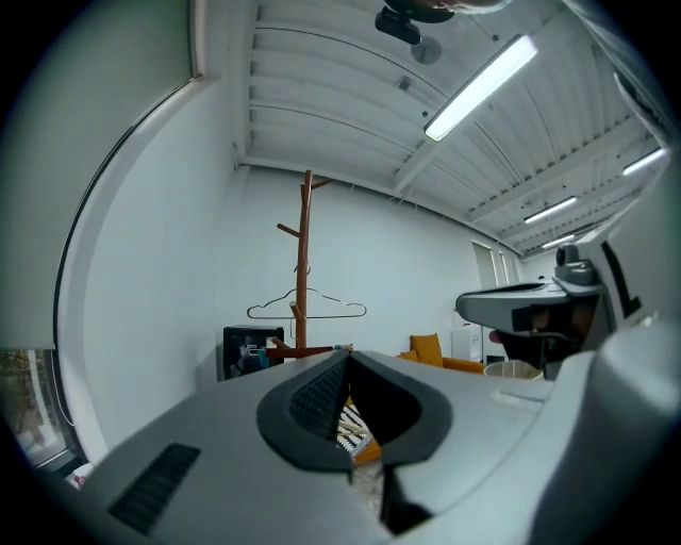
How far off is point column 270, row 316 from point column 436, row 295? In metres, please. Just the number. 2.05
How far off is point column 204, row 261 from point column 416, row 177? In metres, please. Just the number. 2.66
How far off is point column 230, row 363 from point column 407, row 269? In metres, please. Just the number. 1.99
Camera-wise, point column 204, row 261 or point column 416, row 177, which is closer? point column 204, row 261
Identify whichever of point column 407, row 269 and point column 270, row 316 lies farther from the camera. point column 407, row 269
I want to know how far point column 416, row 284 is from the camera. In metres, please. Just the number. 1.95
